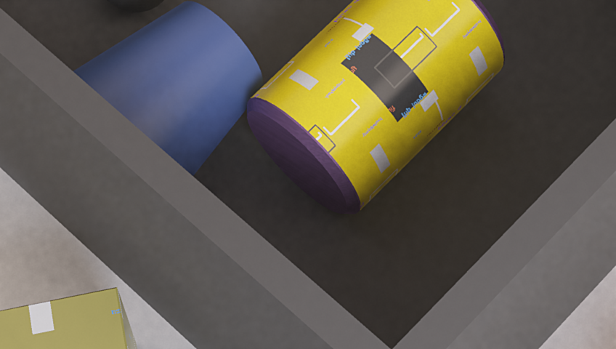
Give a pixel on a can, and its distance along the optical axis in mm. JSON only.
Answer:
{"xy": [373, 94], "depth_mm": 697}

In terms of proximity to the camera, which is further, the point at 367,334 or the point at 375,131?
the point at 375,131

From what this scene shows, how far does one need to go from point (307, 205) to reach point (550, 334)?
0.438 feet

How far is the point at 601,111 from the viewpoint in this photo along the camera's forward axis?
77.4 cm

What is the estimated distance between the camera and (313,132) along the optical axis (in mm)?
689

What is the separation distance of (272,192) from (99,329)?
13.9cm

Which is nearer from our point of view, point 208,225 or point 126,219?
point 208,225

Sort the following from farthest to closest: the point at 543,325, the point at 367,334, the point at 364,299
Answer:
the point at 364,299 > the point at 543,325 > the point at 367,334

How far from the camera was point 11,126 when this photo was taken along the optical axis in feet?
2.232

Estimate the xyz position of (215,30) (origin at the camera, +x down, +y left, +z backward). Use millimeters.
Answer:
(-67, 43, -717)

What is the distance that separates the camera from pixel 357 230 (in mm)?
747

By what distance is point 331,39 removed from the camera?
2.339 ft

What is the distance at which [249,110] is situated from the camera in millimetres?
719

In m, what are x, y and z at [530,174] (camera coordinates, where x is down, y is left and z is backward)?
(0.000, -0.110, -0.759)

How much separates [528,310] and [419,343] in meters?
0.097

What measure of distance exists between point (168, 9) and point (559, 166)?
0.219 metres

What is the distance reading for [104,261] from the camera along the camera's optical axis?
741 mm

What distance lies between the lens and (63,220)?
0.744m
